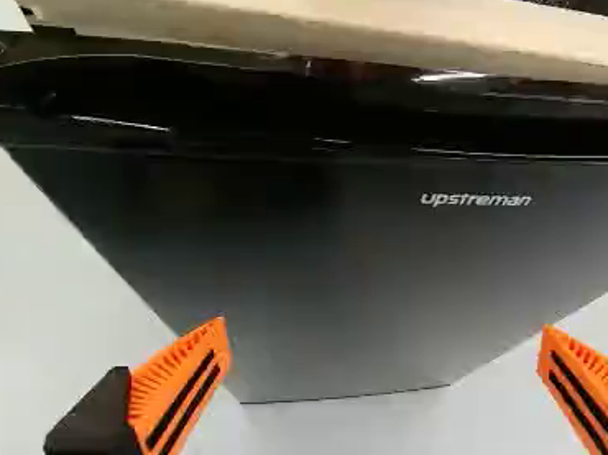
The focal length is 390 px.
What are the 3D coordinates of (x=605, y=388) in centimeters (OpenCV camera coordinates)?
(10.2, 5.5, 11.3)

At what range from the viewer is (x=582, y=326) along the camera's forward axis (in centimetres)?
92.9

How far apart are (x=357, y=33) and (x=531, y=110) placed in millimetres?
105

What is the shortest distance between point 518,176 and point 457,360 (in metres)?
0.48

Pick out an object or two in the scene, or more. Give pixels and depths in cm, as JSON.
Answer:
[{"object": "pale wooden strip", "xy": [388, 23], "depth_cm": 21.0}]

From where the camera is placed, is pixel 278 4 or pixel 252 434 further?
pixel 252 434

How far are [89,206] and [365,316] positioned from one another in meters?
0.27

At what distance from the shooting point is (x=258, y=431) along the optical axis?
0.82 m

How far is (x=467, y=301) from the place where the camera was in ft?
1.27

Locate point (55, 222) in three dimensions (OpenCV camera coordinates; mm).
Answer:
(-591, -8, 1100)

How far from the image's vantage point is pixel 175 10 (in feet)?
0.72

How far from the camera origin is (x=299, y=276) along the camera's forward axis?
1.100 feet

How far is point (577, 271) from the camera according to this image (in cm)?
32.6

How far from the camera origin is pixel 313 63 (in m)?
0.22

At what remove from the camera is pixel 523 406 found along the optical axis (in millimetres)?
828

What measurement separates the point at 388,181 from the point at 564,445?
3.079 ft

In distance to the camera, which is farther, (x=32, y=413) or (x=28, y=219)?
(x=28, y=219)

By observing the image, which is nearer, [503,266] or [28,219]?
[503,266]
